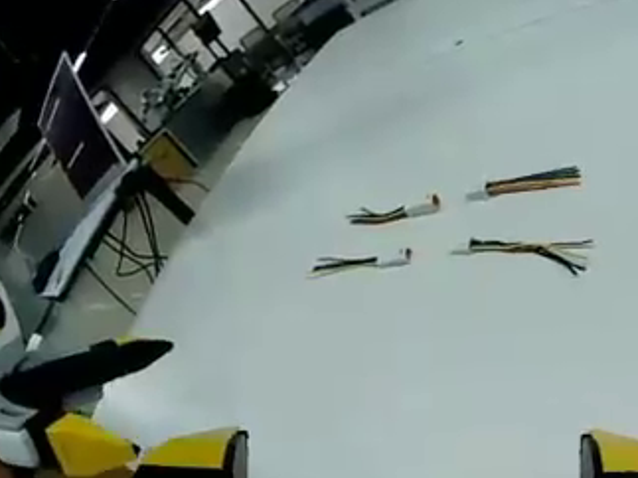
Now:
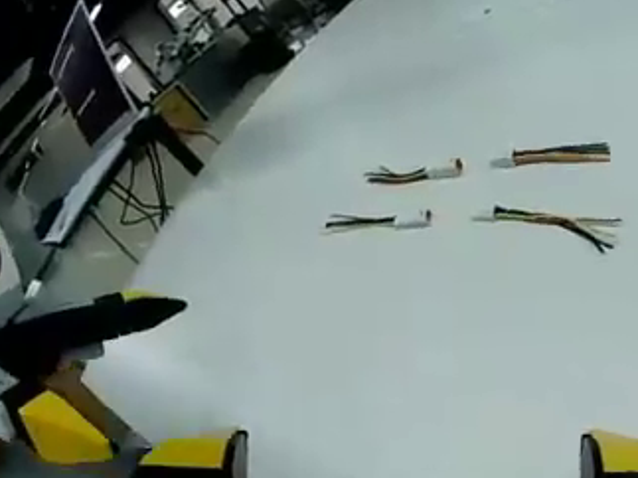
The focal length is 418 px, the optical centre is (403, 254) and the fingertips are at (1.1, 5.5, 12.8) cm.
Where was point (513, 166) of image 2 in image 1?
[488, 198]
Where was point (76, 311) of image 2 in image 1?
[74, 357]
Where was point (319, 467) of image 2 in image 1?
out of view
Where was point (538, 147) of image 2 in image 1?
[509, 177]
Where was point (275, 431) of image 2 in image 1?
[271, 470]
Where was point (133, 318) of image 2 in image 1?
[127, 361]
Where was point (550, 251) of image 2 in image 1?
[527, 279]
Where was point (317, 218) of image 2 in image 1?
[304, 262]
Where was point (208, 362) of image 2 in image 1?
[205, 406]
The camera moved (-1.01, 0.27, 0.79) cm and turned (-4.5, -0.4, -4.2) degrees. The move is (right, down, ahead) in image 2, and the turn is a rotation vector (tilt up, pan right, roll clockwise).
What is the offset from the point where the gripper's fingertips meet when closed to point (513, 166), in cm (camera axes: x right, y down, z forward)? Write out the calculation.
Same point in image 1: (488, 198)
Lens distortion: too large to triangulate
Estimated depth ~ 27.7 cm
Right of the camera ~ 7.6 cm
Down from the camera ~ -6.1 cm
Offset = (right, down, depth) - fingertips = (7.6, -6.1, 27.7) - (1.1, 5.5, 12.8) = (6.5, -11.6, 14.9) cm
Is that point where the fingertips would close? no
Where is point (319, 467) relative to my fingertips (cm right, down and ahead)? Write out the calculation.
Same point in image 1: out of view, so can't triangulate
Estimated depth ~ 20.5 cm
Right of the camera ~ -4.6 cm
Down from the camera ~ 11.7 cm
Offset = (right, down, depth) - fingertips = (-4.6, 11.7, 20.5) - (1.1, 5.5, 12.8) = (-5.7, 6.2, 7.7) cm
Is that point where the fingertips would close? no
